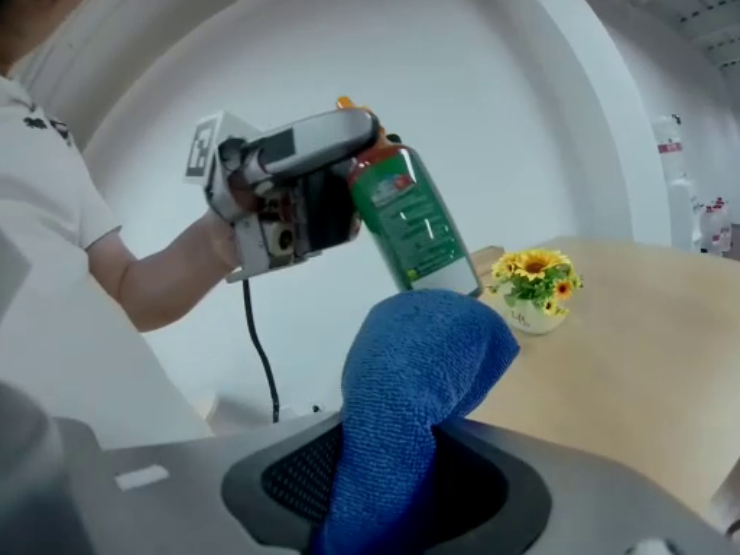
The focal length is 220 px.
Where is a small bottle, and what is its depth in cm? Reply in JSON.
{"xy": [395, 195], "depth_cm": 11.7}
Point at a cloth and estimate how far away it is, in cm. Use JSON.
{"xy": [428, 356], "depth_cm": 9.5}
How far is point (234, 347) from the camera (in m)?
0.929
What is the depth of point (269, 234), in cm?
15.5
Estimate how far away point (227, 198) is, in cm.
13.4
